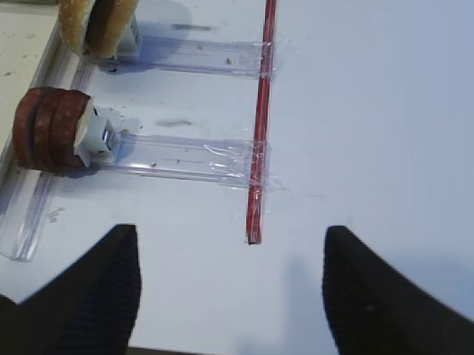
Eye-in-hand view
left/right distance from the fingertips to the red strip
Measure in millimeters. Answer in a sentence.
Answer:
My estimate is 28 mm to the right.
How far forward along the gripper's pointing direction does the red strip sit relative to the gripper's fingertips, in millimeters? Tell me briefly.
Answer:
About 259 mm.
